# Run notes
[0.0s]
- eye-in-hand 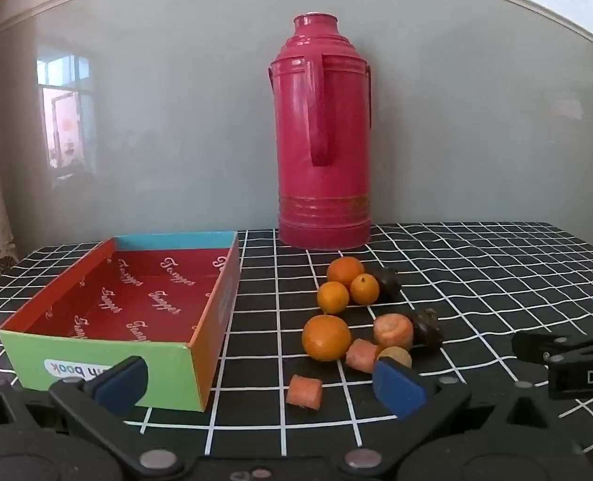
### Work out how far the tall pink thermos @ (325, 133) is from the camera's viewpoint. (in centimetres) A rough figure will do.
44 centimeters

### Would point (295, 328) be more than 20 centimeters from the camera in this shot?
Yes

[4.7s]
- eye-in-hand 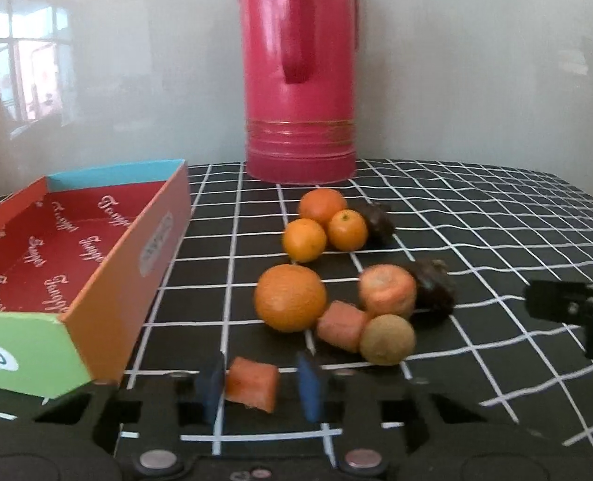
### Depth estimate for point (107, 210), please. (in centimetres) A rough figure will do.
32 centimeters

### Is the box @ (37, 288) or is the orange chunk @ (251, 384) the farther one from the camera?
The box

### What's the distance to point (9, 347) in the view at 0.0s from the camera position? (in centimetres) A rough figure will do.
19 centimeters

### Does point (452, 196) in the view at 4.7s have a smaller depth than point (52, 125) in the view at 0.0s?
Yes

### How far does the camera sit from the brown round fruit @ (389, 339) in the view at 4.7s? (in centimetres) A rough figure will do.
16 centimeters

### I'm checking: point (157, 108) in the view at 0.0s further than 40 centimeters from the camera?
Yes

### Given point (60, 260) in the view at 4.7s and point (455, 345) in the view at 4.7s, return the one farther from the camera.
Point (60, 260) in the view at 4.7s

